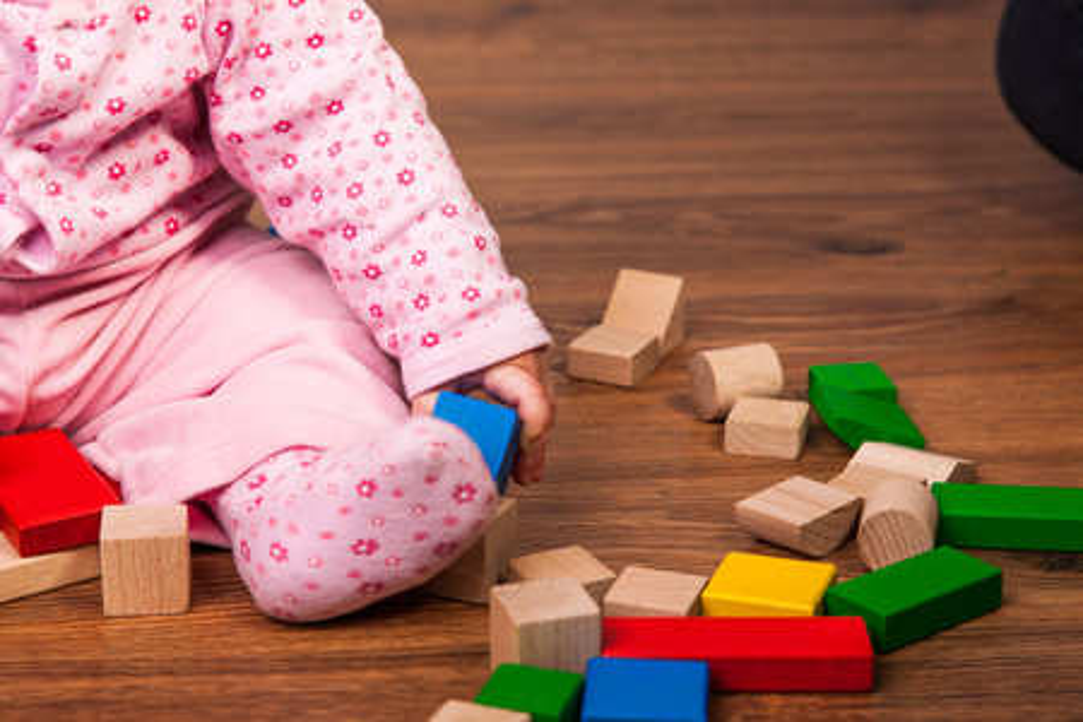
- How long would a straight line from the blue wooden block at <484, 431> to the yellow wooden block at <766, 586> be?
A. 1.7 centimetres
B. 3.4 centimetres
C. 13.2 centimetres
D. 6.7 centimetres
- C.
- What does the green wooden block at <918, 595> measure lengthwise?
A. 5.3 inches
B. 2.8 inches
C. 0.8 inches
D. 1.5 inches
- B.
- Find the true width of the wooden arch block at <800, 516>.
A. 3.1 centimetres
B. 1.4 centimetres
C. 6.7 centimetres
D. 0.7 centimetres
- A.
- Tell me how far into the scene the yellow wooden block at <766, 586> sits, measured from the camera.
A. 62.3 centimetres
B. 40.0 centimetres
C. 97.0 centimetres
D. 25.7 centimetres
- C.
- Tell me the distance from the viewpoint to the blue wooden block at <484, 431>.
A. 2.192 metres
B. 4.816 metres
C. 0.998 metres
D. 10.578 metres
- C.
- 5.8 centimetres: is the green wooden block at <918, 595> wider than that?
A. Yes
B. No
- B.
